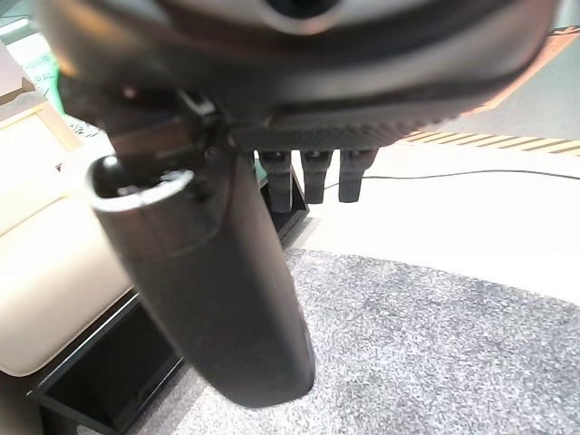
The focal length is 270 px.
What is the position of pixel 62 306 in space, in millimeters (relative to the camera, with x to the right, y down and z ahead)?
(-355, 129, 428)

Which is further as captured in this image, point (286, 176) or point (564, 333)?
point (564, 333)

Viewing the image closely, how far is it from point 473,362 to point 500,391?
1.76 inches

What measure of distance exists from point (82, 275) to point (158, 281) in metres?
0.505

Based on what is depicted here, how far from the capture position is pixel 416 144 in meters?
0.956

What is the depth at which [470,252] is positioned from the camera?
21.00 inches

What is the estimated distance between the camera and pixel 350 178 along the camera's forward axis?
0.418 feet

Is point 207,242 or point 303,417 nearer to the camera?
point 207,242

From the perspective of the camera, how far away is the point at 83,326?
1.464 ft

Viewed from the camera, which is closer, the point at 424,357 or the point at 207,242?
the point at 207,242

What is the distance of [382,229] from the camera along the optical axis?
0.683 meters

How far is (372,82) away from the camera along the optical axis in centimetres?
4.7

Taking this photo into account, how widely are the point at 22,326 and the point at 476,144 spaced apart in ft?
3.656

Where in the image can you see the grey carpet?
(435,344)

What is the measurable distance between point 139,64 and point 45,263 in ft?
1.799

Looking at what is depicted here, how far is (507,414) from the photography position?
33.3 cm

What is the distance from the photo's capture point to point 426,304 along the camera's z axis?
1.579 ft

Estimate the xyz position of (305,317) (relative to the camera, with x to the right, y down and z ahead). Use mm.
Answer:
(35, 190, 560)
